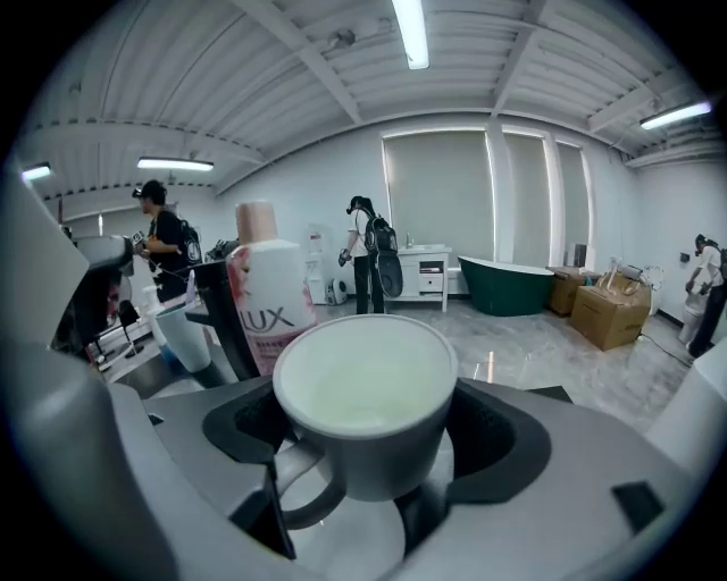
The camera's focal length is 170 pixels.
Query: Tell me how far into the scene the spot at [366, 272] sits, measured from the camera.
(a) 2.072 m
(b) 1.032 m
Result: a
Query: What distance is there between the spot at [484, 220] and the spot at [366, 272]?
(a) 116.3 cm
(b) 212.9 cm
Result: b
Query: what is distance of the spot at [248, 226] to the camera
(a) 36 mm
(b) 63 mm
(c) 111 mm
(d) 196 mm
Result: c
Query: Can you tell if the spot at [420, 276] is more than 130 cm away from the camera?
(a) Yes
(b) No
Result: a
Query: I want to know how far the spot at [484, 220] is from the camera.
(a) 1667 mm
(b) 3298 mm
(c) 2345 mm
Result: c
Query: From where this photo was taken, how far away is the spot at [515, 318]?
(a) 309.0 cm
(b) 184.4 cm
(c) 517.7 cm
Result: b
